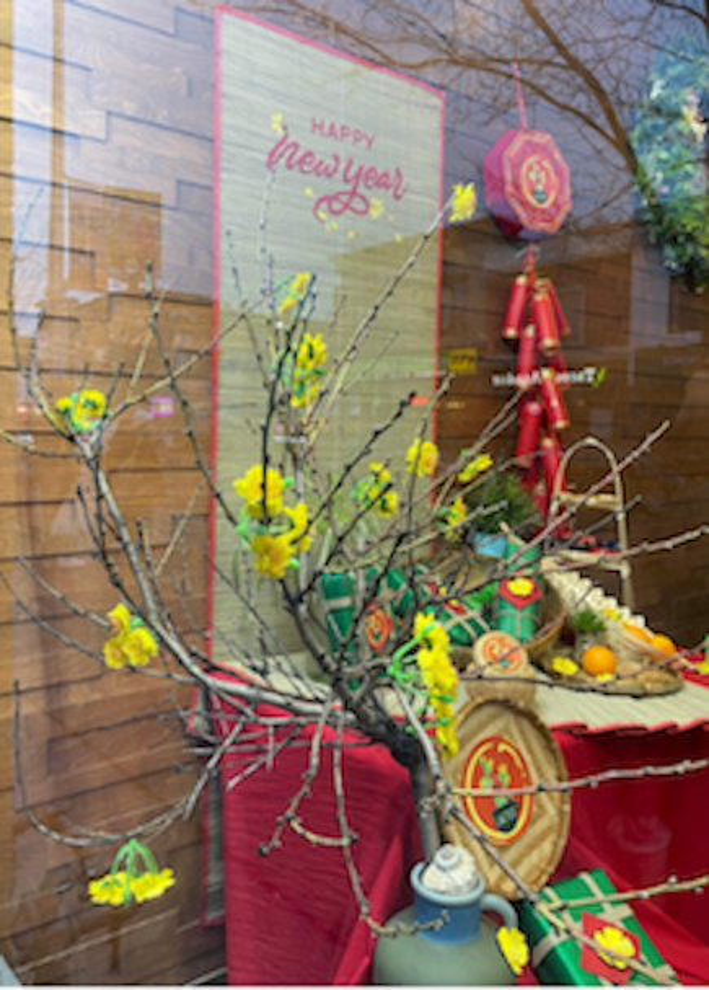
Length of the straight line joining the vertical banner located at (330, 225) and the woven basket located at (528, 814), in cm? 121.4
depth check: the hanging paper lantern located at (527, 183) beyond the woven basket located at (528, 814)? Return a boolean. true
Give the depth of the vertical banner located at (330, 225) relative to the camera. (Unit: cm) 222.6
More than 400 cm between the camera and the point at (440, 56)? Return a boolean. false
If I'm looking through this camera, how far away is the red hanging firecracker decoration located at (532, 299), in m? 2.503
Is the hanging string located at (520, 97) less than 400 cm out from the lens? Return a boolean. true
